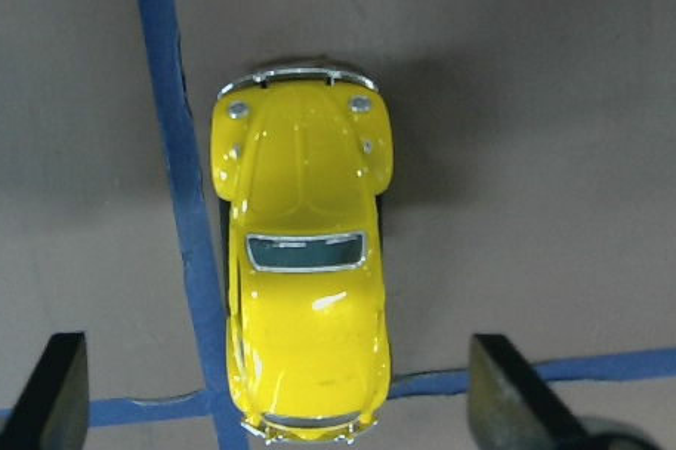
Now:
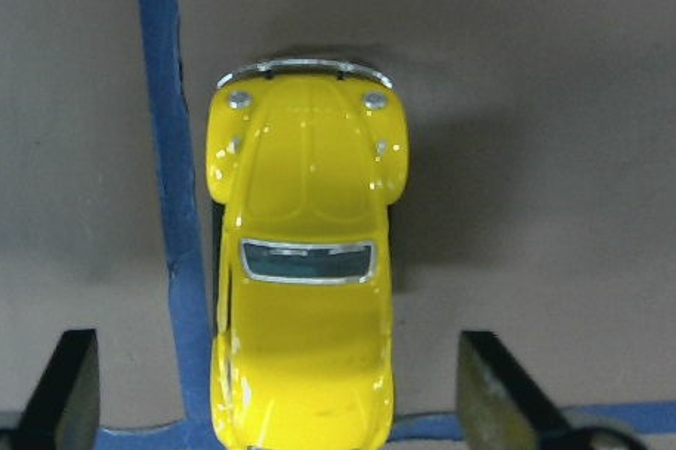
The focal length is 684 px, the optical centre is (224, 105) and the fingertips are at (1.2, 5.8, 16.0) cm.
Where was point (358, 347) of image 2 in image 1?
[355, 324]
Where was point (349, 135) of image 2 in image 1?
[338, 135]
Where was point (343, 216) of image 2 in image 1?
[337, 210]
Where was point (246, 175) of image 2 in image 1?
[248, 176]
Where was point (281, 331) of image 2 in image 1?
[285, 313]
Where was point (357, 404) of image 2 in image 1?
[356, 373]
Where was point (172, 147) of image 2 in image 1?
[180, 150]
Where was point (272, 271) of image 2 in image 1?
[275, 262]
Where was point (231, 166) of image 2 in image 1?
[234, 168]
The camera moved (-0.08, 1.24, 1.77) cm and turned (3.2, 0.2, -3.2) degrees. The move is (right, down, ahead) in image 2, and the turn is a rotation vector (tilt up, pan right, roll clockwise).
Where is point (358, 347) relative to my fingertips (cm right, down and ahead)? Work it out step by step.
Same point in image 1: (355, 324)
Lens distortion: small
With the camera's turn undone = (355, 324) rotated by (-3.2, -0.2, 3.2) degrees = (341, 374)
Shift in y = 374 − 347 = 27 px
Pixels from centre = 374 − 105 = 269 px
Depth = (focal length × move down − pixels from centre × move ahead) / shift = (684 × 1.24 − 269 × 1.77) / 27 = (848.16 − 476.13) / 27 = 372.03 / 27 = 13.8 cm
Right of the camera = (x − centre x) × depth / focal length = (358 − 224) × 13.8 / 684 = 2.7 cm
Down from the camera = (y − centre y) × depth / focal length = (347 − 105) × 13.8 / 684 = 4.9 cm
Offset = (right, down, depth) − fingertips = (2.7, 4.9, 13.8) − (1.2, 5.8, 16.0) = (1.5, -0.9, -2.2) cm
Would closing now pinch that exact spot? maybe
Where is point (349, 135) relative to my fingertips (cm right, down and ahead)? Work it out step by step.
Same point in image 1: (338, 135)
Lens distortion: small
With the camera's turn undone = (338, 135) rotated by (-3.2, -0.2, 3.2) degrees = (333, 180)
Shift in y = 180 − 135 = 45 px
Pixels from centre = 180 − 105 = 75 px
Depth = (focal length × move down − pixels from centre × move ahead) / shift = (684 × 1.24 − 75 × 1.77) / 45 = (848.16 − 132.75) / 45 = 715.41 / 45 = 15.9 cm
Right of the camera = (x − centre x) × depth / focal length = (349 − 224) × 15.9 / 684 = 2.9 cm
Down from the camera = (y − centre y) × depth / focal length = (135 − 105) × 15.9 / 684 = 0.7 cm
Offset = (right, down, depth) − fingertips = (2.9, 0.7, 15.9) − (1.2, 5.8, 16.0) = (1.7, -5.1, -0.1) cm
Would closing now pinch that exact spot? no
